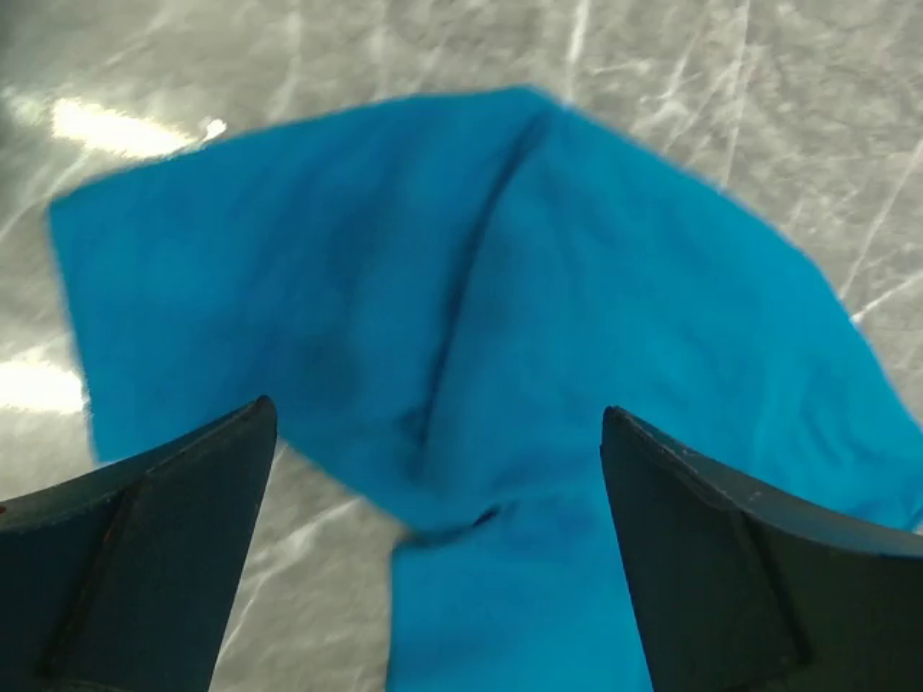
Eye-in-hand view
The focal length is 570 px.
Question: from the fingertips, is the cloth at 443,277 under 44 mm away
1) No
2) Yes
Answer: 1

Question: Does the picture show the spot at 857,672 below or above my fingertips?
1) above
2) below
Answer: 2

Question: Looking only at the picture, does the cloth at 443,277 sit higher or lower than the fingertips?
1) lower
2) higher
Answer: 2

